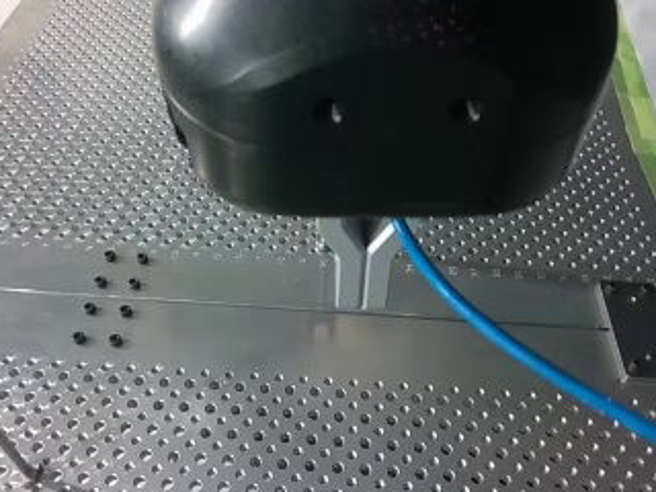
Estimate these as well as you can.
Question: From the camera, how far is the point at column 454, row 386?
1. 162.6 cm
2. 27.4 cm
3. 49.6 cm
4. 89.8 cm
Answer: 3. 49.6 cm

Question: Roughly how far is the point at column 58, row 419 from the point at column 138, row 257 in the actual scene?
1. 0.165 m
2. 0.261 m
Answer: 1. 0.165 m

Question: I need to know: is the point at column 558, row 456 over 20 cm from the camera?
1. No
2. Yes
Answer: 2. Yes

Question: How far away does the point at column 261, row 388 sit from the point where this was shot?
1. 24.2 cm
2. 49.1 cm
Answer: 2. 49.1 cm

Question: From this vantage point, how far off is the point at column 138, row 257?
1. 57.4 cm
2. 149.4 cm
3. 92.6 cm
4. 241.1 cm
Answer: 1. 57.4 cm

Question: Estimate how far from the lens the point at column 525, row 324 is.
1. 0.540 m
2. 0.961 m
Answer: 1. 0.540 m

